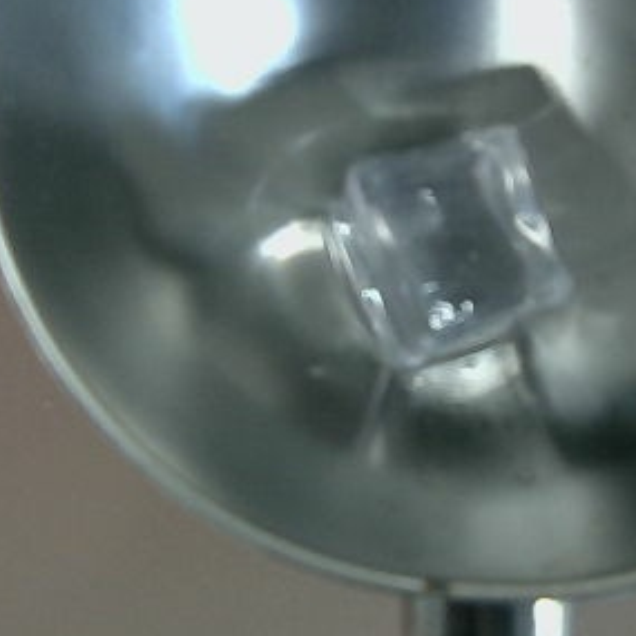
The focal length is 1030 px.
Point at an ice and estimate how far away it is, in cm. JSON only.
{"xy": [442, 239], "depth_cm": 13.3}
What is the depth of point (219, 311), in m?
0.134
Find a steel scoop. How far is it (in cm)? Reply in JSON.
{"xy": [516, 126], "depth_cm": 13.8}
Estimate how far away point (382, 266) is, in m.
0.133
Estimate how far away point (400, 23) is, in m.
0.138
